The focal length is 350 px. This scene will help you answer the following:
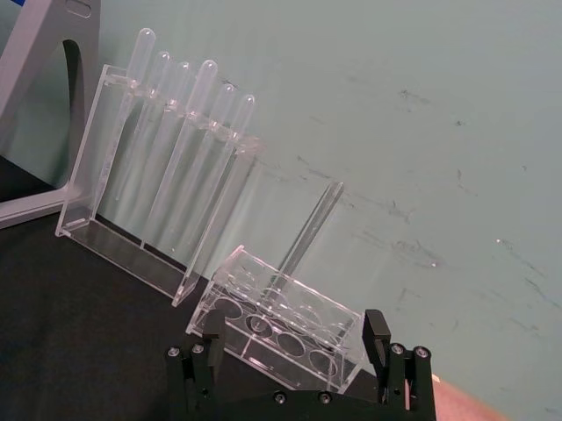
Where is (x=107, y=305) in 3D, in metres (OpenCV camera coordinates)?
(-0.156, 0.087, 0.313)

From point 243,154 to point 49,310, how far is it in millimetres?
209

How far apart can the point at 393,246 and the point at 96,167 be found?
0.324 meters

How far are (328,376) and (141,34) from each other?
0.372m

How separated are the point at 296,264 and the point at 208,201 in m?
0.122

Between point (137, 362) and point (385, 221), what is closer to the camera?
point (137, 362)

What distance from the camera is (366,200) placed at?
35.2 centimetres

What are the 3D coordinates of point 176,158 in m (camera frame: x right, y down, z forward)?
(-0.114, -0.059, 0.385)

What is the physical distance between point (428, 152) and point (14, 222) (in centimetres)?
41.4

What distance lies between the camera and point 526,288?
0.335 meters

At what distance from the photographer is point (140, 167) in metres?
0.397

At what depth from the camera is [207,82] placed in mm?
305

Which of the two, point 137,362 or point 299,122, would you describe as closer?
point 137,362

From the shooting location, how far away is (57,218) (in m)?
0.385

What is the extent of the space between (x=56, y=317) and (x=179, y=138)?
206 mm

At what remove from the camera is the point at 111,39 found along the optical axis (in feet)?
1.248

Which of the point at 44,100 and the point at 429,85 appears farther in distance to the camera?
the point at 44,100

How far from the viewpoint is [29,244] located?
334 millimetres

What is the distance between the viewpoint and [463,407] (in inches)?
12.95

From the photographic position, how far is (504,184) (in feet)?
1.043

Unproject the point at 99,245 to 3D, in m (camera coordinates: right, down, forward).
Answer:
(-0.195, 0.037, 0.373)
